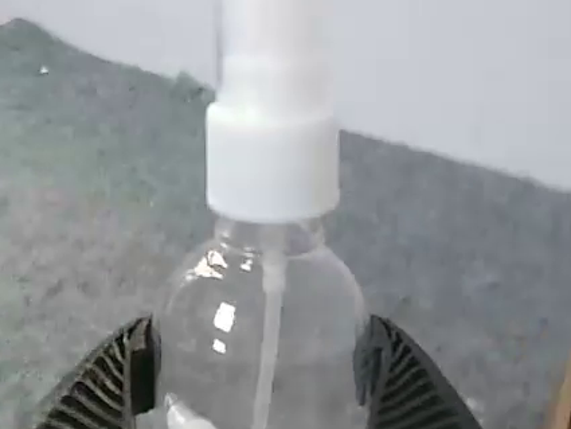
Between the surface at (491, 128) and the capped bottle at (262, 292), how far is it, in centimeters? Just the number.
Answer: 47.2
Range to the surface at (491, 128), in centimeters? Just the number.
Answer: 53.4
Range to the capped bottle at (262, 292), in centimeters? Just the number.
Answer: 10.9
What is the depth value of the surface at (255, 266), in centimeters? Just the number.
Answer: 10.8
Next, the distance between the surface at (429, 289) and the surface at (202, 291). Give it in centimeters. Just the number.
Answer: 34.3
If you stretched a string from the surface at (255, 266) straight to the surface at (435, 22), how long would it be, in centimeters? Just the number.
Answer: 45.1
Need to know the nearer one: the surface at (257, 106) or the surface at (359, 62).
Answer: surface at (257, 106)
